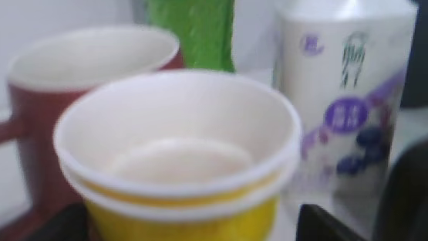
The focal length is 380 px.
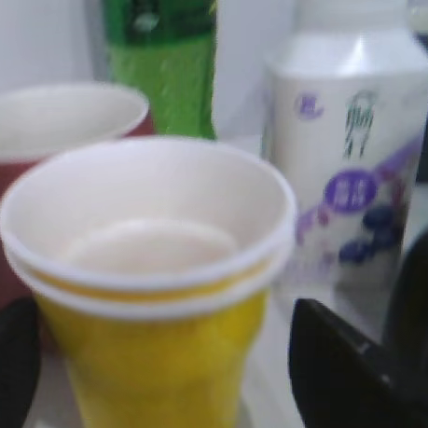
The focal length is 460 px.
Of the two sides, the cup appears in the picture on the left.
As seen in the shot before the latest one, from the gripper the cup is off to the left.
